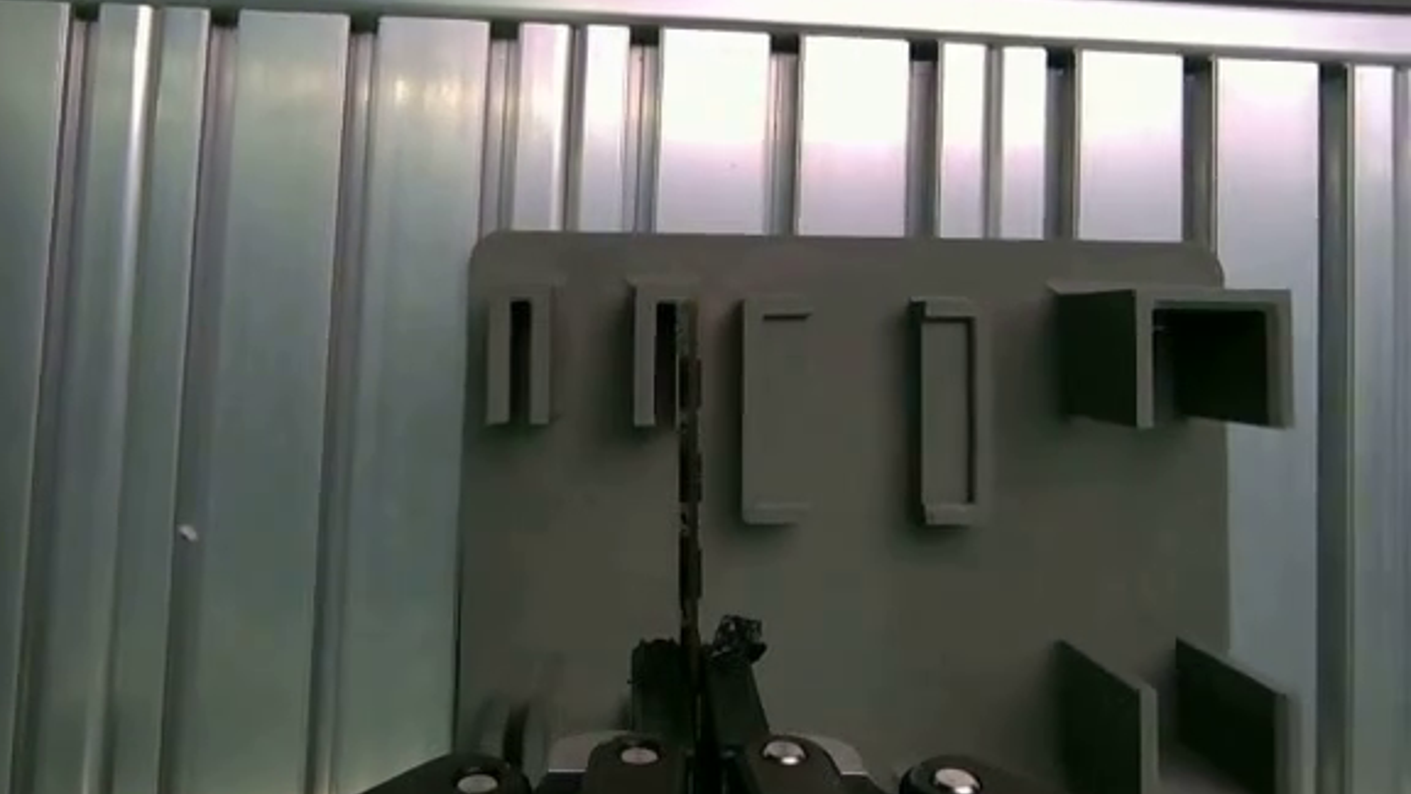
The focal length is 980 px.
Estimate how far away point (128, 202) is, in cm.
26.7
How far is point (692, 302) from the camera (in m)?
0.249
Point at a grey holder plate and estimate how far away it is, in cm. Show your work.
Pixel: (966, 459)
Endpoints: (464, 526), (1225, 540)
Size in pixels = √((1225 − 464)² + (540 − 526)²) = 761 px
Physical size ≈ 20.7 cm
Distance from the camera = focal length × physical size / size in pixels = 980 × 20.7 / 761 = 26.7 cm
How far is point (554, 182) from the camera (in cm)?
26.9
